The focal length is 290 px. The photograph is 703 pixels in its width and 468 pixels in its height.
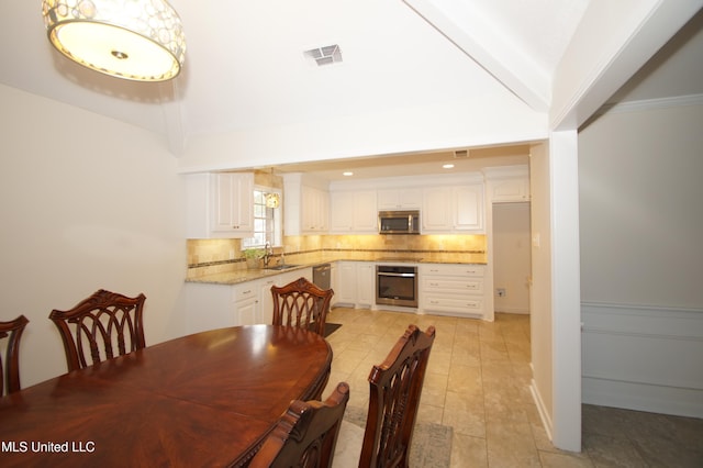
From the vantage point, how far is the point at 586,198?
2.38 meters

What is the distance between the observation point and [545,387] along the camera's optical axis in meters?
2.21

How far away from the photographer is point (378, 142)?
2385 mm

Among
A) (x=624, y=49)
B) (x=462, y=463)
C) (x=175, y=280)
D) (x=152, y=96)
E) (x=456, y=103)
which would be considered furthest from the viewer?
(x=175, y=280)

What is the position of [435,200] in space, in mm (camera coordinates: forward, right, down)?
(5125, 1509, -602)

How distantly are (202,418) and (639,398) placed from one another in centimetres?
320

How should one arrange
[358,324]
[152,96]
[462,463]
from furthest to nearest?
[358,324] → [152,96] → [462,463]

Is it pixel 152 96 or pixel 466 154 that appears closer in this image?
pixel 152 96

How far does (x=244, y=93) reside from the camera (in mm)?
2574

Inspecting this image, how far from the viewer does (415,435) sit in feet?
6.76

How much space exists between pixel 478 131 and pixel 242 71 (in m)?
2.00

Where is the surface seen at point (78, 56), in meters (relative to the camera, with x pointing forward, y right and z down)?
(1.16, -1.11, -0.72)

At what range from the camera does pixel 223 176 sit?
11.1ft

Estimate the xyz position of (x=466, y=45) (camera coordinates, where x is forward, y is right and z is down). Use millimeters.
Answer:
(1684, 677, -1112)

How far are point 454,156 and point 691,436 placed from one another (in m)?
3.15

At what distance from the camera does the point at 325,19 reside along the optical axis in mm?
1969

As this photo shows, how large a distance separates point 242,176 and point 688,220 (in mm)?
4305

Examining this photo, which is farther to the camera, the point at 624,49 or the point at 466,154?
the point at 466,154

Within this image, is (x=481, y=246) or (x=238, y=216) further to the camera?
(x=481, y=246)

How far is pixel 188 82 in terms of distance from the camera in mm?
2592

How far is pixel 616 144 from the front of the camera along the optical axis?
230 centimetres

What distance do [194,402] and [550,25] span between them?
2474mm

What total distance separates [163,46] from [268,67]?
1.46m
